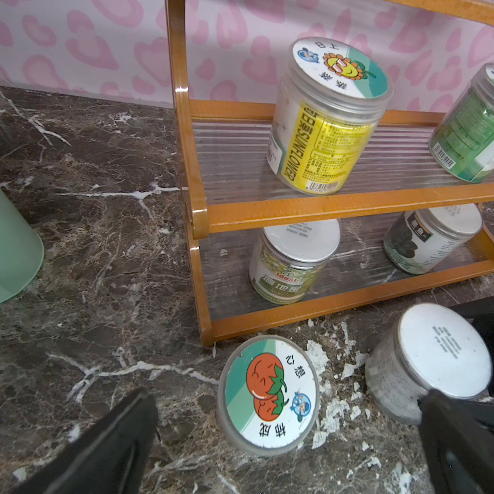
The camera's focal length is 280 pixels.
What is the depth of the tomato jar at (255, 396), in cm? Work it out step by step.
Actual span ~ 8.1 cm
Edge pixels: (217, 396), (319, 396)
Apparent span = 319 - 217 = 102 px
Depth = focal length * actual span / apparent span = 280 * 8.1 / 102 = 22.2 cm
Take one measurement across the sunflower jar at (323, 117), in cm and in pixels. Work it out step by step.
Actual span ~ 7.5 cm
Edge pixels: (277, 98), (369, 137)
Apparent span = sqrt((369 - 277)**2 + (137 - 98)**2) = 100 px
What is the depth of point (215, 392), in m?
0.29
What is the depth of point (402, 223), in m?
0.39
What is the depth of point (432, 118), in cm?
37.1
